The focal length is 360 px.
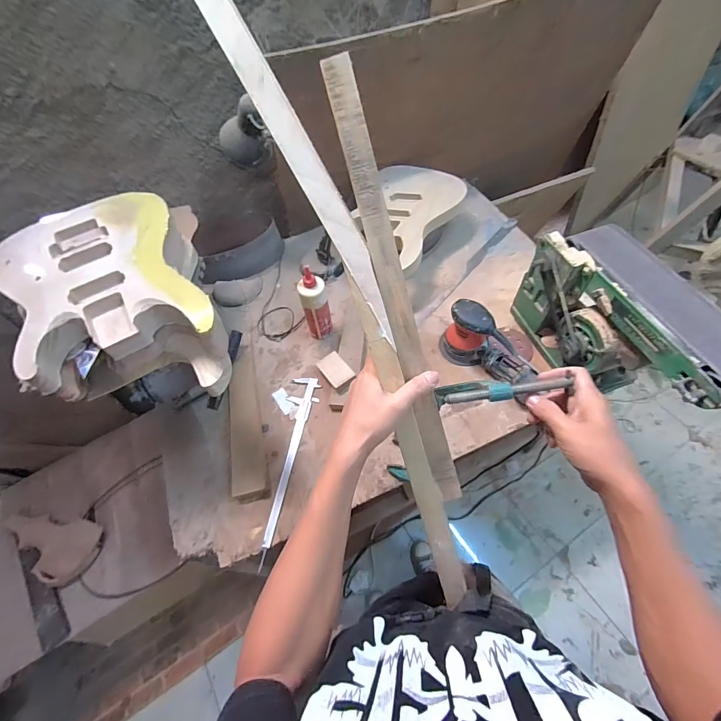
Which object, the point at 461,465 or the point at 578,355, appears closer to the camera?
the point at 578,355

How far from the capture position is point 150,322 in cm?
56.1

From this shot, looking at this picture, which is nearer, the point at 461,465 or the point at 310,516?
the point at 310,516

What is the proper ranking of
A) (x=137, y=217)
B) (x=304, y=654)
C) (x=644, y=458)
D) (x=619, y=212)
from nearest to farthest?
(x=304, y=654)
(x=137, y=217)
(x=644, y=458)
(x=619, y=212)

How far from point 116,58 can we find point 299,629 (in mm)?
1145

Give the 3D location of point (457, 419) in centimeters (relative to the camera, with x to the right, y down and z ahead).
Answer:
(22.3, 13.6, 82.8)

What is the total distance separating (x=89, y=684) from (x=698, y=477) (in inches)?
87.87

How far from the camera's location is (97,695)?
114.5cm

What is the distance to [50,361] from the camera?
0.526 m

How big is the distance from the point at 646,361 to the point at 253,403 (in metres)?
0.838

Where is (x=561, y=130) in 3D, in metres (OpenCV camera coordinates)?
(0.769, -0.880, 1.386)

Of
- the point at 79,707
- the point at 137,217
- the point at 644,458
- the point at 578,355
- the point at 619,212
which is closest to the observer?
the point at 137,217

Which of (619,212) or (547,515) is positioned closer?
(547,515)

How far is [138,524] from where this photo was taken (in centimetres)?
111.0

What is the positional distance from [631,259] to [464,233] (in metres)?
0.556

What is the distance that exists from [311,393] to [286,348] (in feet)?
0.548

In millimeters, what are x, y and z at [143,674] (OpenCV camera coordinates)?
(-711, 1033, 1182)

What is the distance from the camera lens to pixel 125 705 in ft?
3.743

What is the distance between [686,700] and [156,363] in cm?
78.1

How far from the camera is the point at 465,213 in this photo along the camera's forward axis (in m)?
1.199

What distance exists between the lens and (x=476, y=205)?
1205mm

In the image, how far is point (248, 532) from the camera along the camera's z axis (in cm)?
73.9

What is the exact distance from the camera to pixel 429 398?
433mm
